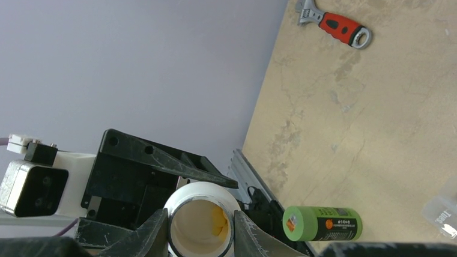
How wide is the container seen at (311, 223) where the fingers would close on it? Give it in m.
0.046

Measure the container seen at (311, 223) for me, longest side. Give it in m.
0.116

